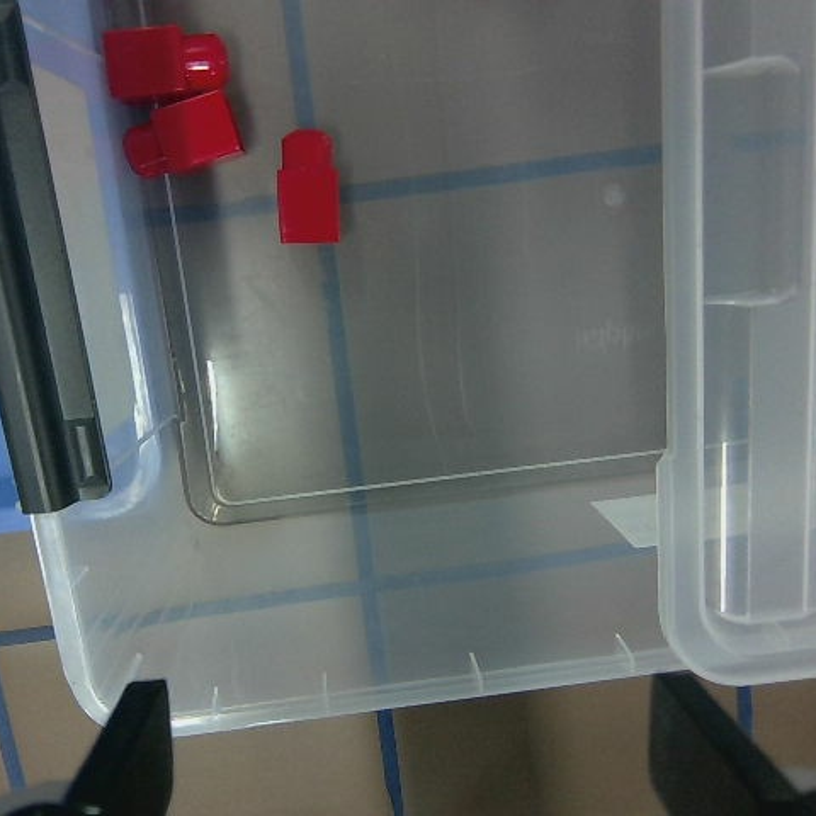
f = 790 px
Checking alignment with the black bar at column 9, row 255: does the arm go left or right? left
Give the vertical distance between the gripper's pointing direction and the black bar at column 9, row 255 in the hand-mounted camera view. 9.7 cm up
How far ahead, along the approach direction, is the black bar at column 9, row 255 from the gripper fingers? around 11.7 cm
